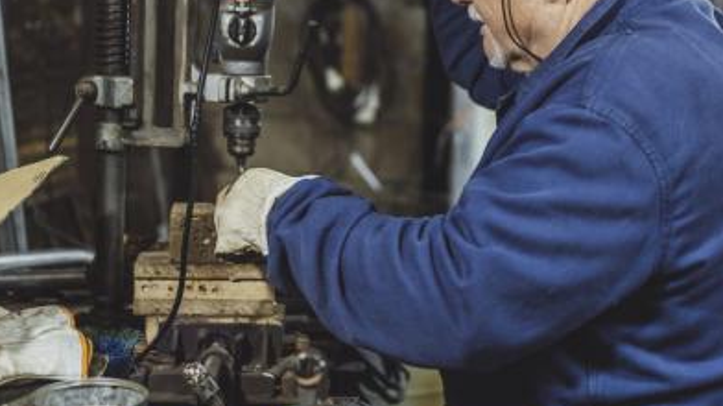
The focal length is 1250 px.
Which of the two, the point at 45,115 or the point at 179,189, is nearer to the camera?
the point at 45,115

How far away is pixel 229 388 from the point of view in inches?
80.9

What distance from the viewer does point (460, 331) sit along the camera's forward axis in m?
1.68

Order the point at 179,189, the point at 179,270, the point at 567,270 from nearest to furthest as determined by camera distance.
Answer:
the point at 567,270 → the point at 179,270 → the point at 179,189

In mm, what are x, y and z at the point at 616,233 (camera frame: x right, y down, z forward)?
(340, 41, 1654)

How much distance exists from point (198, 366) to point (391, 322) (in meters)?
0.39

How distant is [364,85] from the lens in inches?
217

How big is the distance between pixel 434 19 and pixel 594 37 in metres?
0.77

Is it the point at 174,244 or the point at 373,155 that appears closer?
the point at 174,244

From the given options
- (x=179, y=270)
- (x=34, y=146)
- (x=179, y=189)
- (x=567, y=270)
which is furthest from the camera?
(x=179, y=189)

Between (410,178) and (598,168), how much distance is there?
13.2 ft

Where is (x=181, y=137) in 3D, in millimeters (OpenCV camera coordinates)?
(-341, -125, 2379)

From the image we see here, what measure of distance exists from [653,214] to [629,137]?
0.37 ft

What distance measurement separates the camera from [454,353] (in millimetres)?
1707

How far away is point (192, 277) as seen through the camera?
2.09 metres

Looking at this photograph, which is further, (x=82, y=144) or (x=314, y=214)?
(x=82, y=144)

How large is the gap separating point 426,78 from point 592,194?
163 inches

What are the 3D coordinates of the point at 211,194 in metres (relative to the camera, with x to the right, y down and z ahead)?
(-0.62, -0.04, 5.22)

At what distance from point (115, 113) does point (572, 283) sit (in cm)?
111

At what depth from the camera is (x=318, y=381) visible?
163cm

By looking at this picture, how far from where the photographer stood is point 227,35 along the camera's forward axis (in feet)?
7.31

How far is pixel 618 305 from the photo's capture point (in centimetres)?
179

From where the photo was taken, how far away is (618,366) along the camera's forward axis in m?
1.82
